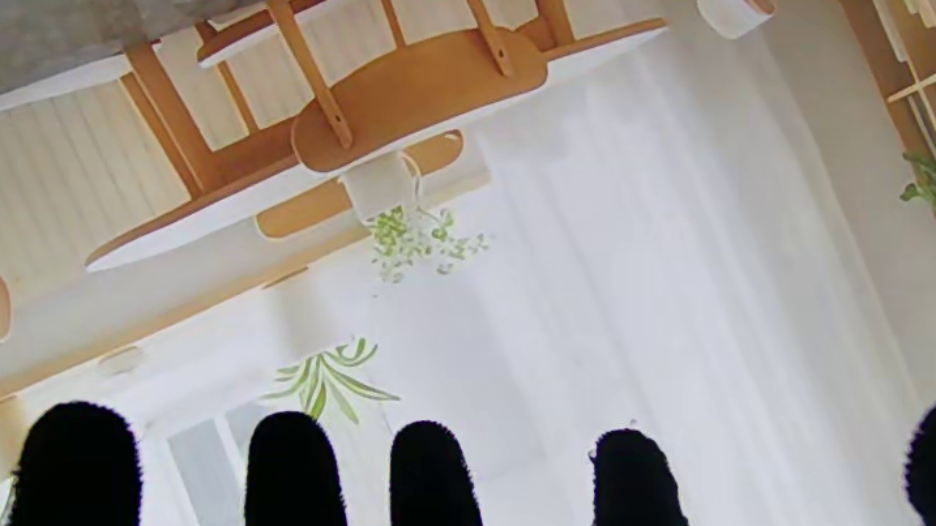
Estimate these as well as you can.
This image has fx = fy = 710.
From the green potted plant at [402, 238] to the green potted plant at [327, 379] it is 10 centimeters.
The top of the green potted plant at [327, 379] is 26 centimeters above the table.
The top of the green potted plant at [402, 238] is 20 centimeters above the table.
